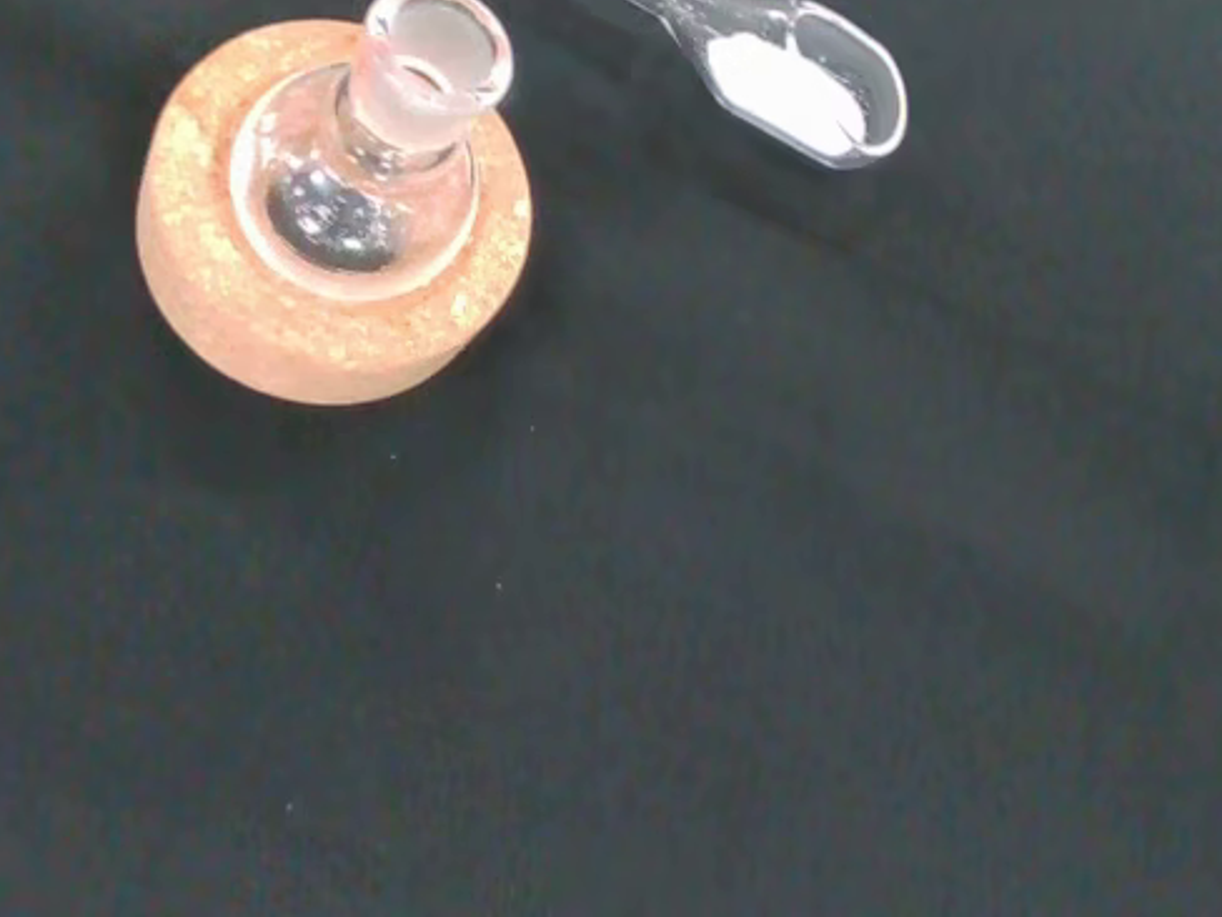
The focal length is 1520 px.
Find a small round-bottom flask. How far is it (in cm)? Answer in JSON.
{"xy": [351, 154], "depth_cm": 29.5}
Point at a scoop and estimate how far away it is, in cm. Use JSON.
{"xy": [780, 58], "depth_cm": 40.6}
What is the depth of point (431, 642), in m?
0.330
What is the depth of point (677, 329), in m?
0.380
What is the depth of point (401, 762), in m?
0.320
